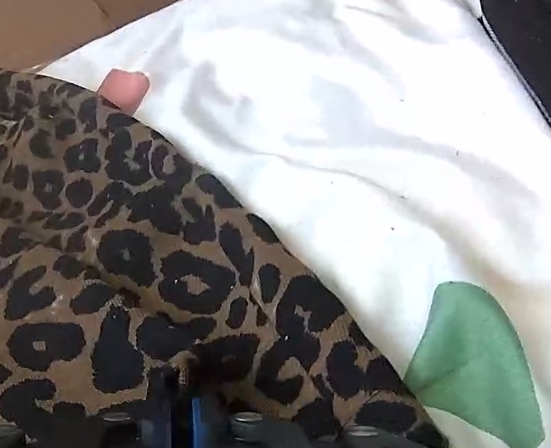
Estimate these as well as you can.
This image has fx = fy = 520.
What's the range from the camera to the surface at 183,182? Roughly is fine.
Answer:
0.24 meters
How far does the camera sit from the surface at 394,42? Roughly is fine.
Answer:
0.26 meters
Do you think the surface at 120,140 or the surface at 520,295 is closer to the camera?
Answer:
The surface at 520,295
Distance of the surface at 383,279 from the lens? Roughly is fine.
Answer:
0.18 meters
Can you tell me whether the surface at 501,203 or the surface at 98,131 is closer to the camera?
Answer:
The surface at 501,203
